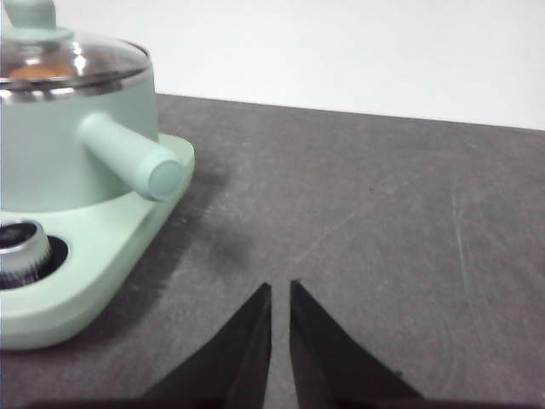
Prompt: Is point (x=483, y=246) less than 30 cm out from the lens?
Response: no

Prompt: What's the depth of point (x=51, y=14) in this frame? Answer in a sentence.
Response: Point (x=51, y=14) lies at roughly 27.5 cm from the camera.

Prompt: Tell me the distance between the camera and point (x=249, y=390). Answer in a sentence.
Response: The estimated depth of point (x=249, y=390) from the camera is 8.4 cm.

Prompt: At what distance from the camera does point (x=519, y=390) appear? Answer in a sentence.
Response: Point (x=519, y=390) lies at roughly 24.2 cm from the camera.

Prompt: Please tell me whether point (x=207, y=58) or point (x=120, y=375) is farther from the camera. Answer in a sentence.
Response: Of point (x=207, y=58) and point (x=120, y=375), the camera is farther from point (x=207, y=58).

Prompt: Point (x=249, y=390) is how far from point (x=306, y=231)? Answer in a sentence.
Response: The Euclidean distance from point (x=306, y=231) to point (x=249, y=390) measures 29.6 cm.

